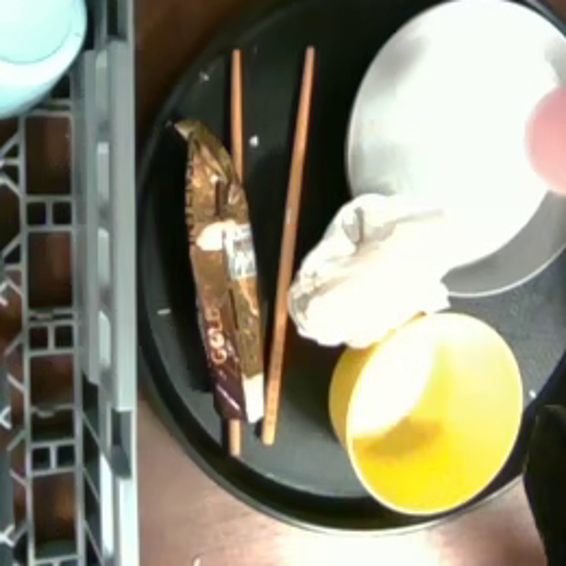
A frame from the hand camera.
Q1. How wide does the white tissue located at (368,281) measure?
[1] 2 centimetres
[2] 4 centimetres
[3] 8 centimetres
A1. [3]

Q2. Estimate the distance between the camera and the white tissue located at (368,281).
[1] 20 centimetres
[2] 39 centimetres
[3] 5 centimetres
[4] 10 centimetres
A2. [2]

